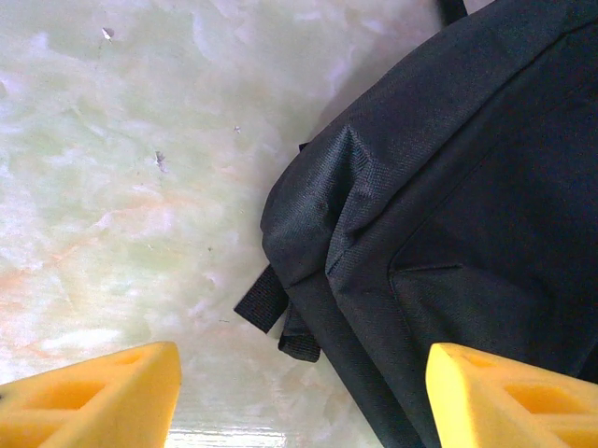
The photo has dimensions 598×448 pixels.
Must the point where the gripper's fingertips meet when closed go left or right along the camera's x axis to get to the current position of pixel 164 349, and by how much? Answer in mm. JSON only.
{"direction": "left", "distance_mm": 32}

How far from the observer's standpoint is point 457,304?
202 mm

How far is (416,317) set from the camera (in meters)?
0.192

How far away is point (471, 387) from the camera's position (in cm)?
7.2

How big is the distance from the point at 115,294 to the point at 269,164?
10.4 cm

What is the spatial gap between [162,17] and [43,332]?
15.7cm

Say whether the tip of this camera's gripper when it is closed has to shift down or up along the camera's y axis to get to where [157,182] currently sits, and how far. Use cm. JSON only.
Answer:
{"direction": "up", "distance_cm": 5.0}

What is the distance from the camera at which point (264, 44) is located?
207 millimetres

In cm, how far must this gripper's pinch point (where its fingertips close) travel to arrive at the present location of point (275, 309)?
12.1

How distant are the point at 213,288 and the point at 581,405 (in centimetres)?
16.3

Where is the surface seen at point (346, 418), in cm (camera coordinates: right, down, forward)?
(3.1, 13.0, 24.3)

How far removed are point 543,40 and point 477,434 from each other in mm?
196

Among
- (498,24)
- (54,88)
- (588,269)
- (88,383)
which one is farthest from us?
(588,269)

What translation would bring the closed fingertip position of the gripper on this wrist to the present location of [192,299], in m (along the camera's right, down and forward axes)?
(-0.057, 0.009, 0.095)

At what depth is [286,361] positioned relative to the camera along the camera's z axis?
219mm

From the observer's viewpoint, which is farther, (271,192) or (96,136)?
(271,192)

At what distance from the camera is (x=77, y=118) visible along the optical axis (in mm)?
162

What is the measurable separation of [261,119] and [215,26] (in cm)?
5.3

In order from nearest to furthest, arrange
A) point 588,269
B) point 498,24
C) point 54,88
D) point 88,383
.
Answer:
1. point 88,383
2. point 54,88
3. point 498,24
4. point 588,269

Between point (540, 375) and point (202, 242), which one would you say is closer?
point (540, 375)

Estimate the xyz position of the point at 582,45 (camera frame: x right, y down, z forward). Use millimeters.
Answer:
(151, -95, 194)

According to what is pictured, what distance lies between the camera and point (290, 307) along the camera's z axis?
0.702 ft

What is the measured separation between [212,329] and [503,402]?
15.8 centimetres

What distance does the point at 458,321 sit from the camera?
200mm

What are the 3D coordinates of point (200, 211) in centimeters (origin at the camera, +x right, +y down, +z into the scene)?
(-5.1, -0.6, 19.1)

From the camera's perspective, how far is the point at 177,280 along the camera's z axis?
186 millimetres

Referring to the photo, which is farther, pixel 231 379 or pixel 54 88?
pixel 231 379
